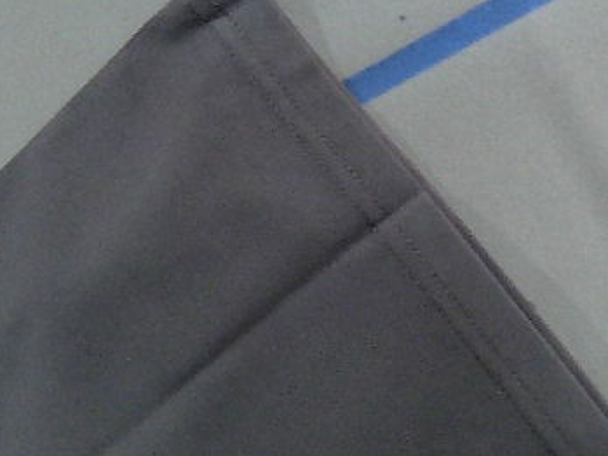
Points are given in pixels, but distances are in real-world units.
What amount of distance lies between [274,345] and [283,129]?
0.070 meters

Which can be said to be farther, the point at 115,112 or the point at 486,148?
the point at 115,112

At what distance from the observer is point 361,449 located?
0.830 ft

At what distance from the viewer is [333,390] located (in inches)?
10.09

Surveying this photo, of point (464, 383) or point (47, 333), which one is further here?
point (47, 333)

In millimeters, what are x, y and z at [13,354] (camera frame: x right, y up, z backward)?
(-100, -44, -281)

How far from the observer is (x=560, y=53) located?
24.5 centimetres

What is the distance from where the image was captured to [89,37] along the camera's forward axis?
27.9cm

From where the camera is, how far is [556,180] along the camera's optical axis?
0.245m

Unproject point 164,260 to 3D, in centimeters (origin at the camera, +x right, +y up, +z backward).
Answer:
(-4.6, -1.1, -26.8)

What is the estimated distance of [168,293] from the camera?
26.9cm

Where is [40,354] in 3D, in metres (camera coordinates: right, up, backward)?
(-0.090, -0.043, -0.278)

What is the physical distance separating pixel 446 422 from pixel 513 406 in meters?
0.021

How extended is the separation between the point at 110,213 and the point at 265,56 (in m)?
0.073

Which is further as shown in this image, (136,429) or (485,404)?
(136,429)

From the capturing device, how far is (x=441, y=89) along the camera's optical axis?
25.2 cm

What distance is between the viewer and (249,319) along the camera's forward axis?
263 mm

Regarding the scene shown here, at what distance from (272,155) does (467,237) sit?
67mm

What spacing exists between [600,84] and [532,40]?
0.97 inches

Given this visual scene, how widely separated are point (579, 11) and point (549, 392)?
0.381 feet

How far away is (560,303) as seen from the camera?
0.806 feet
